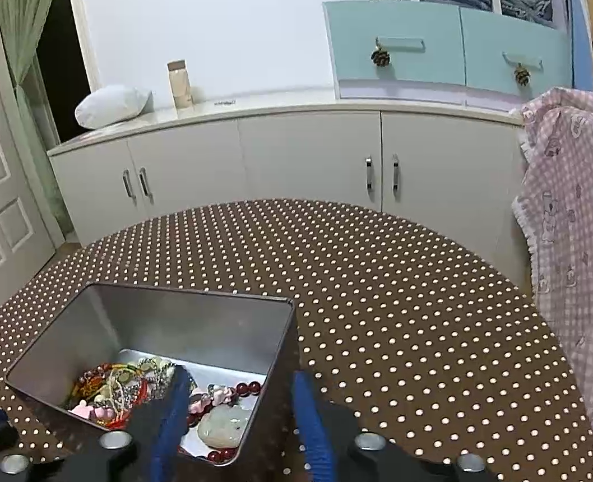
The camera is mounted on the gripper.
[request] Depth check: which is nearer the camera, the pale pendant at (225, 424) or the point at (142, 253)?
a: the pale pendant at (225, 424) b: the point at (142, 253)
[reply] a: the pale pendant at (225, 424)
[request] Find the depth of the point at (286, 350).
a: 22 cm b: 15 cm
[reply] b: 15 cm
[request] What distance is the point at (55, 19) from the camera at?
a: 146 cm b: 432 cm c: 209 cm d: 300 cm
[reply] a: 146 cm
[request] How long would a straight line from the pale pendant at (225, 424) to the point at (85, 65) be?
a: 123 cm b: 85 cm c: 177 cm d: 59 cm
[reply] c: 177 cm
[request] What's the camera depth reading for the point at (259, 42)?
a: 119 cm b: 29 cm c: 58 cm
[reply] a: 119 cm
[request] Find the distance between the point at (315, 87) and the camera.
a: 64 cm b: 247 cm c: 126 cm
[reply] c: 126 cm
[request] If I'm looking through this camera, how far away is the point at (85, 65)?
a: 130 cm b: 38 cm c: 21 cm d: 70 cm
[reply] a: 130 cm
